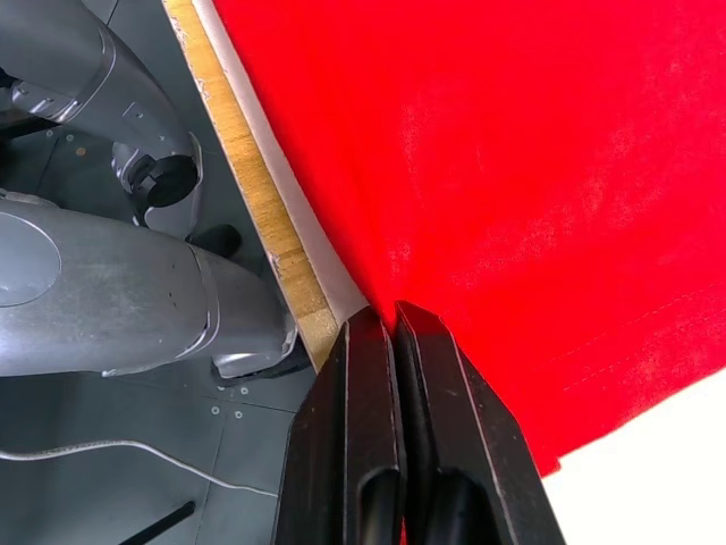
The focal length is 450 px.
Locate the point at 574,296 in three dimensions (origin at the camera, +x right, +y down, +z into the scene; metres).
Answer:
(0.052, 0.007, 0.110)

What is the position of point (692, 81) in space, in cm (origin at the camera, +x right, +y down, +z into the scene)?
(9.7, -5.6, 13.0)

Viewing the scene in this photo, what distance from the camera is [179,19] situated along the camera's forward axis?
13.9 centimetres

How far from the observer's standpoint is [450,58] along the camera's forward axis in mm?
122

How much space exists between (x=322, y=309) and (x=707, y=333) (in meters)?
0.10

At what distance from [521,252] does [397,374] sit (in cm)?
5.4

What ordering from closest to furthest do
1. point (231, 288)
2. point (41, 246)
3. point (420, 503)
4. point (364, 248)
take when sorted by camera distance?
point (420, 503)
point (364, 248)
point (41, 246)
point (231, 288)

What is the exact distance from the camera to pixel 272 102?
0.12 metres

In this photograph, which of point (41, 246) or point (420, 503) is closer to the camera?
point (420, 503)

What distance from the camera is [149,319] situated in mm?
299

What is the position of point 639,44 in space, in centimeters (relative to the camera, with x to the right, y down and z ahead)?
(8.1, -6.6, 12.9)

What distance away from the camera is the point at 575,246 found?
113mm

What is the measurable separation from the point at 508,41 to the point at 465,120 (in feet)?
0.10

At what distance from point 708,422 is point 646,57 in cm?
10.2

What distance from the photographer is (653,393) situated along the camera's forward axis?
0.10 m

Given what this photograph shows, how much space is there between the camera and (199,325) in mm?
347

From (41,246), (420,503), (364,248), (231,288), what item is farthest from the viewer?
(231,288)

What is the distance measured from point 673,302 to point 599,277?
0.065ft

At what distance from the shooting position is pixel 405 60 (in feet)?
0.39

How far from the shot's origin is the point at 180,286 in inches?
12.81

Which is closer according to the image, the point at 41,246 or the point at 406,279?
the point at 406,279

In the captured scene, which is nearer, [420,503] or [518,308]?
[420,503]

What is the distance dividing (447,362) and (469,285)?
4.1 centimetres
